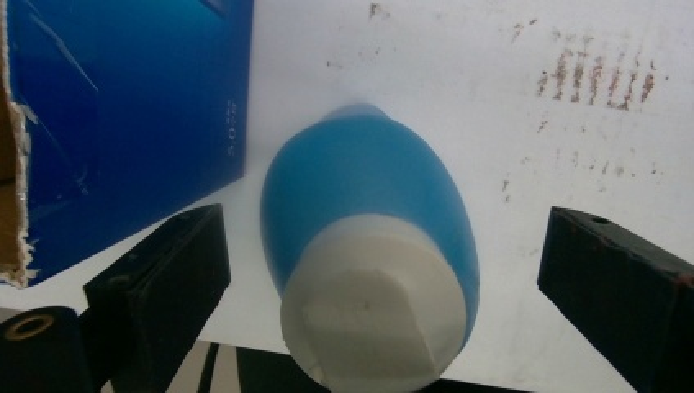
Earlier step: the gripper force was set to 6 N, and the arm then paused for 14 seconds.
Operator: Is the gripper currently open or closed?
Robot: The gripper is open.
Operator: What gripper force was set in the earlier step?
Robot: 6 N
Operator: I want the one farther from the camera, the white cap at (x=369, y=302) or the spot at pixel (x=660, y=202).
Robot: The spot at pixel (x=660, y=202).
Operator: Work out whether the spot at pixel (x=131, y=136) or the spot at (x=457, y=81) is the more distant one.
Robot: The spot at (x=457, y=81).
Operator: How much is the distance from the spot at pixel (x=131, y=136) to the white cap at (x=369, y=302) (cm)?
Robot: About 10.9 cm.
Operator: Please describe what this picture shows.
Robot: A rounded object with a pale lid stands on a marked surface between two dark gripper jaws, with part of a cardboard box on the left.
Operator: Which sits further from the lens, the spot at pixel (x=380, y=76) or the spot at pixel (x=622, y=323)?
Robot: The spot at pixel (x=380, y=76).
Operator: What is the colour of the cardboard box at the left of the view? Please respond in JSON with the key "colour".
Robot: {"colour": "blue"}
